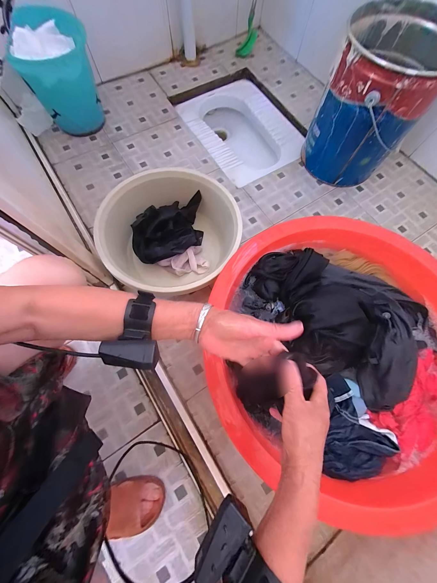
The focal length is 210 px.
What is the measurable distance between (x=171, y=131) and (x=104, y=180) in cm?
33.4

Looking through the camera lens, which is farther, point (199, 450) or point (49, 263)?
point (199, 450)

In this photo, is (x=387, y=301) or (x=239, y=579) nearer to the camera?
(x=239, y=579)

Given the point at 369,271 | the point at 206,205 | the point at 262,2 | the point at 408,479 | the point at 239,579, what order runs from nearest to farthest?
1. the point at 239,579
2. the point at 408,479
3. the point at 369,271
4. the point at 206,205
5. the point at 262,2

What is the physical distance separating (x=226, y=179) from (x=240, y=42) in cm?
75.1

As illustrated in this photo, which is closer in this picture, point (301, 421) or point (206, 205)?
point (301, 421)

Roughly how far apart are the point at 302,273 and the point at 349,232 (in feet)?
0.552

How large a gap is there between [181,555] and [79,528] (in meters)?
0.359

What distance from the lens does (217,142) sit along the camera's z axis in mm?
870

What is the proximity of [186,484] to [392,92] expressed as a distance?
1.007 m

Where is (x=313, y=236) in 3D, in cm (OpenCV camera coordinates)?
(24.4, -14.1, 54.9)

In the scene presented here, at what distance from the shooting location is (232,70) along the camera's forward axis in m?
0.931

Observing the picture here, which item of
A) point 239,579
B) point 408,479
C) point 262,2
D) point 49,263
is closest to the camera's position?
point 239,579

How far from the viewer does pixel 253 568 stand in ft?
0.667

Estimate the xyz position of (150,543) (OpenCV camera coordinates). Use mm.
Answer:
(-145, 540, 459)

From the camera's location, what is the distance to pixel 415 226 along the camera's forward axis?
716 millimetres

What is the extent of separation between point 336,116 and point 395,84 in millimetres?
145

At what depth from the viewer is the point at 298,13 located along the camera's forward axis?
2.774ft

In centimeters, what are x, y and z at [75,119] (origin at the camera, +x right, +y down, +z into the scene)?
(-48.5, -58.4, 72.9)

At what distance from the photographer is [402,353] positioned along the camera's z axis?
1.396ft

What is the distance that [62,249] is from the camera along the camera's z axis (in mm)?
396

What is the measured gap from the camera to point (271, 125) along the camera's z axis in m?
0.880

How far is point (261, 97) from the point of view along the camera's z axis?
3.003ft
